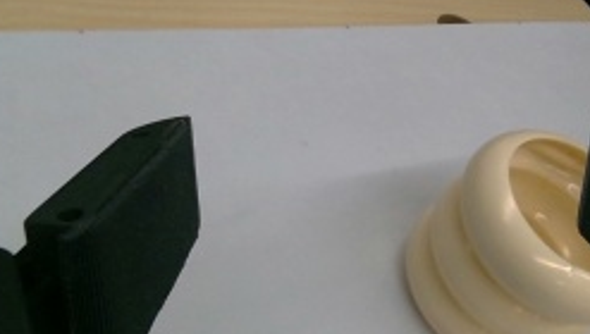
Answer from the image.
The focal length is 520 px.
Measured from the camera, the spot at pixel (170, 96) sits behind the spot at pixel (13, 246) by 75 mm.
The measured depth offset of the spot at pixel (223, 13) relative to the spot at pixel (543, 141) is 168 mm.
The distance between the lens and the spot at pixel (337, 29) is 419 mm.
